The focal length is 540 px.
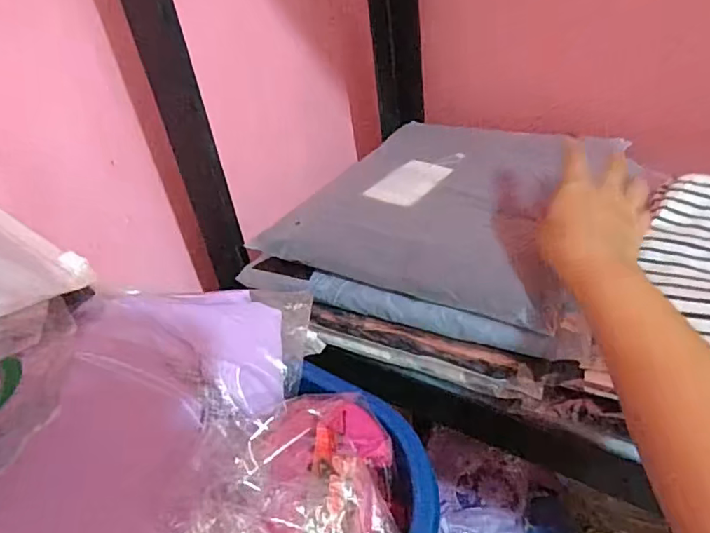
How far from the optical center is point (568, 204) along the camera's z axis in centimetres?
42.0

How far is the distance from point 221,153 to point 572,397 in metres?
0.52

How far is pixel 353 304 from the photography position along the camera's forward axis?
0.50 meters

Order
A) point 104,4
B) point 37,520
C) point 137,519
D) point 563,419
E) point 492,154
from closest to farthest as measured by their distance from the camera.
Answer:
1. point 37,520
2. point 137,519
3. point 563,419
4. point 104,4
5. point 492,154

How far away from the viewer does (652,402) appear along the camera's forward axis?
1.011ft

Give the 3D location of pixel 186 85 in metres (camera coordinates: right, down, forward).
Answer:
(-0.153, -0.164, 0.495)

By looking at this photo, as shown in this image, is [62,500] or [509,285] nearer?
[62,500]

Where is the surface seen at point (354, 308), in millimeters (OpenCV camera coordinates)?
(-1, 38, 501)

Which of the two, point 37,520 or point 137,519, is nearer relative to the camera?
point 37,520

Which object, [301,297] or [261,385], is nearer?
[261,385]

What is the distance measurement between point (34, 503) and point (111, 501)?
40 mm

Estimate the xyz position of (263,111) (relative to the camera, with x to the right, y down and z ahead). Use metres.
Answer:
(-0.123, -0.207, 0.728)

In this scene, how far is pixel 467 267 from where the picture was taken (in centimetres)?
46.4

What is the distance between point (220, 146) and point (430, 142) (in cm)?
27.4

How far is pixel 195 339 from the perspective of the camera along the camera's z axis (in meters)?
0.40

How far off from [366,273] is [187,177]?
20.0 cm

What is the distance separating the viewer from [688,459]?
28.3 cm

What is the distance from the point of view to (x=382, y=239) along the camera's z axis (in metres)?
0.51

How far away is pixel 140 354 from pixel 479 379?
27.3 centimetres

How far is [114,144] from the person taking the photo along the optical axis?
549 mm

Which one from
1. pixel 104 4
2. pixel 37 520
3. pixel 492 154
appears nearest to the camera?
pixel 37 520

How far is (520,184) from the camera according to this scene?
558 millimetres

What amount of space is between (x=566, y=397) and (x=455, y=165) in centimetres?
28.4
